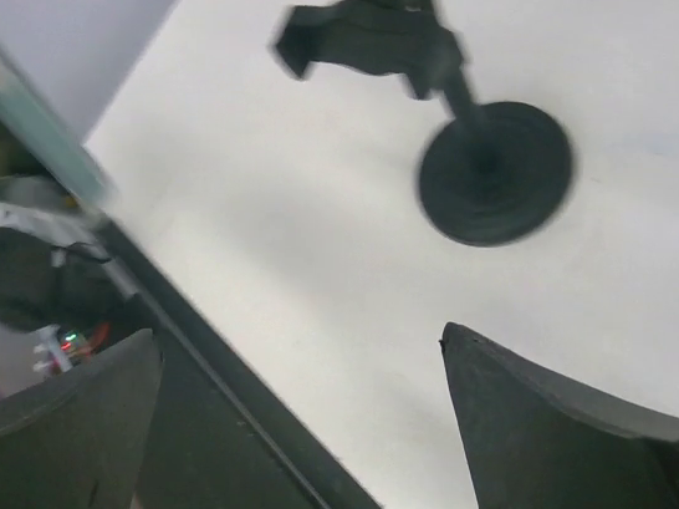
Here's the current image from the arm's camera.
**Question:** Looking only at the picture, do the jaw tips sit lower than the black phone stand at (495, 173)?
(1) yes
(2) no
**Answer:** (1)

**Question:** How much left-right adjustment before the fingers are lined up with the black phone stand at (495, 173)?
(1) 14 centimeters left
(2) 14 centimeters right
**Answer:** (2)

